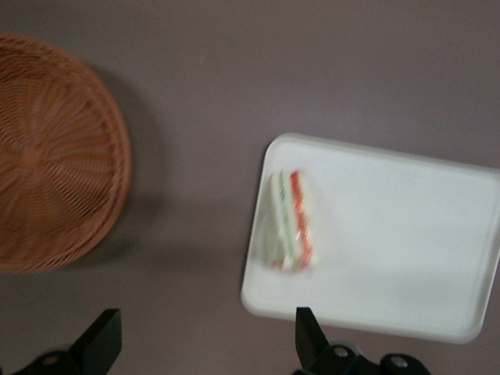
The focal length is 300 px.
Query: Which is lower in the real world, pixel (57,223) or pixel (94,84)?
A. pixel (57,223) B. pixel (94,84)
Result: A.
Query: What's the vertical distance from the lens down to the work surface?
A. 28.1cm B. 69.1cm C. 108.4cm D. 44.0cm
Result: D.
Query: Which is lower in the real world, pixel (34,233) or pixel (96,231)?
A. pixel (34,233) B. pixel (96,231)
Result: A.
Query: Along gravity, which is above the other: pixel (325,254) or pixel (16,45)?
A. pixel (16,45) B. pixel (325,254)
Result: A.
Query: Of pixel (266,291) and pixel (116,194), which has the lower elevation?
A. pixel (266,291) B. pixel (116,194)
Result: A.
